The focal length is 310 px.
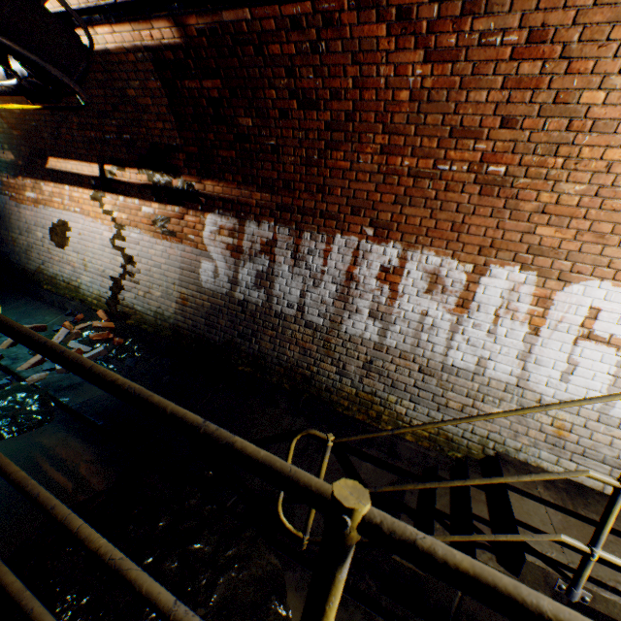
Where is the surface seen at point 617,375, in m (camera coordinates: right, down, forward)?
(2.80, 0.60, 2.83)

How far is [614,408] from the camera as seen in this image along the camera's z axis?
2865mm

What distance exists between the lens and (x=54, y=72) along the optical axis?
2420 millimetres

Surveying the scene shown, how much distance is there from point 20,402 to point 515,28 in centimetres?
622

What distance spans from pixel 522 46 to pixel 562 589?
3.67 meters

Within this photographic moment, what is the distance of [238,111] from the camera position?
3625 mm

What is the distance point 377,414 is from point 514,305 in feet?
6.33

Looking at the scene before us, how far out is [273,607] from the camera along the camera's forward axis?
2.25 meters

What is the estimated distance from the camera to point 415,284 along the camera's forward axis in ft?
11.3

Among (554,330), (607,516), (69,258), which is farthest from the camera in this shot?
(69,258)

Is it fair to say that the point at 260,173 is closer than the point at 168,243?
Yes

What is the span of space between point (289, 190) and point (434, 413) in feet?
10.3

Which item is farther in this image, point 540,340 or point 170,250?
point 170,250

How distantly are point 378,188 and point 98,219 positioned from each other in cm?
501

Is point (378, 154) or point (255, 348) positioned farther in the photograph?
point (255, 348)

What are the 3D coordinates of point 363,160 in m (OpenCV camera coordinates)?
(0.56, -1.60, 3.31)

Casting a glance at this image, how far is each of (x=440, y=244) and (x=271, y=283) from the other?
215 cm

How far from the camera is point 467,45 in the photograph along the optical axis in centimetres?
236

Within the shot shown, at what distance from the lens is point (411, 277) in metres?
3.46

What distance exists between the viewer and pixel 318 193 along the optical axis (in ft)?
12.1

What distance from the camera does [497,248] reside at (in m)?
3.06

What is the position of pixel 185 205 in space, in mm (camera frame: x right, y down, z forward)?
(-1842, -1555, 4586)

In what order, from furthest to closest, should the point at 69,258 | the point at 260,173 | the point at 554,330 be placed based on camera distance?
the point at 69,258 → the point at 260,173 → the point at 554,330
